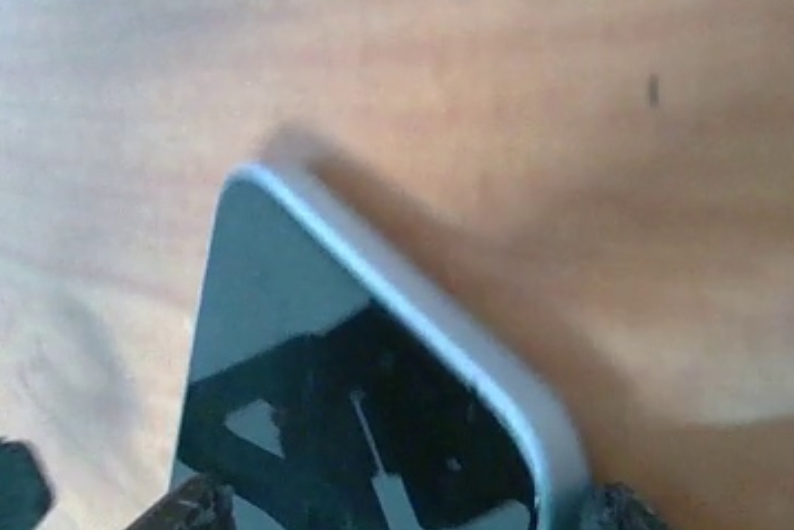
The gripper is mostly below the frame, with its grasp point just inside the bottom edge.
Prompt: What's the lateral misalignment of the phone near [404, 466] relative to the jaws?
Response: 0.1 cm to the left.

